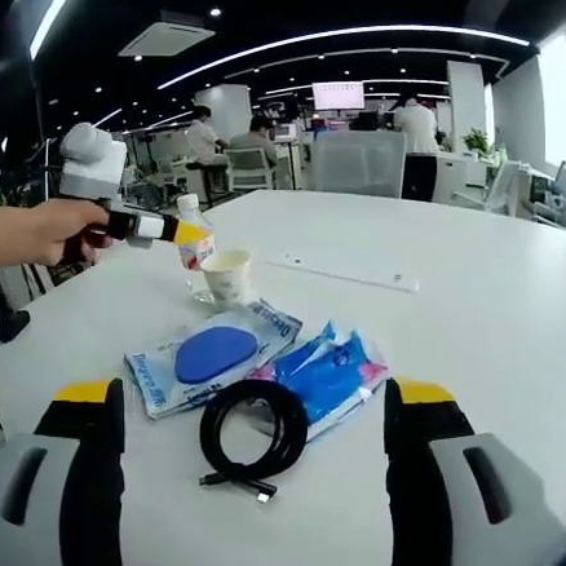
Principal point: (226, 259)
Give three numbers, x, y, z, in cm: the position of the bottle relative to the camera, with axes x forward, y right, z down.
(42.9, -8.9, -1.4)
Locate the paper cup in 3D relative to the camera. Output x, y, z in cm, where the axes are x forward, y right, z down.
(40.1, -2.0, 2.8)
